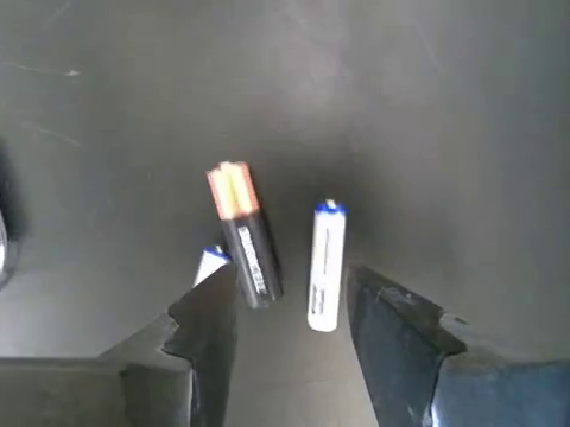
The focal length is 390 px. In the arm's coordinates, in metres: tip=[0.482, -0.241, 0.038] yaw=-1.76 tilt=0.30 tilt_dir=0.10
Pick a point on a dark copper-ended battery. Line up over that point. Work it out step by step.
Dark copper-ended battery: pixel (246, 252)
Where the gripper would land: (289, 260)
Gap right in the picture ≈ -0.014 m
Gap up in the picture ≈ 0.004 m
Picture right, in the arm's axes = (cos(yaw), sin(yaw)) = (cos(-1.76), sin(-1.76)) = (-0.188, -0.982)
Picture up, in the arm's axes = (-sin(yaw), cos(yaw)) = (0.982, -0.188)
Move = gap right · picture right + gap up · picture up = -0.014 · (-0.188, -0.982) + 0.004 · (0.982, -0.188) = (0.007, 0.013) m
Goal = tip + move = (0.482, -0.241) + (0.007, 0.013) = (0.489, -0.228) m
Distance to move = √(0.007² + 0.013²) = 0.015 m
Already lined up (within 0.02 m)? 0.015 < 0.02, so yes
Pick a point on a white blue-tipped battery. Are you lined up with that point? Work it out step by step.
White blue-tipped battery: pixel (327, 282)
Where the gripper would land: (289, 260)
Gap right in the picture ≈ 0.013 m
Gap up in the picture ≈ -0.006 m
Picture right, in the arm's axes = (cos(yaw), sin(yaw)) = (cos(-1.76), sin(-1.76)) = (-0.188, -0.982)
Picture up, in the arm's axes = (-sin(yaw), cos(yaw)) = (0.982, -0.188)
Move = gap right · picture right + gap up · picture up = 0.013 · (-0.188, -0.982) + (-0.006) · (0.982, -0.188) = (-0.008, -0.012) m
Goal = tip + move = (0.482, -0.241) + (-0.008, -0.012) = (0.474, -0.253) m
Distance to move = √((-0.008)² + (-0.012)²) = 0.014 m
Lined up (within 0.02 m)? 0.014 < 0.02, so yes
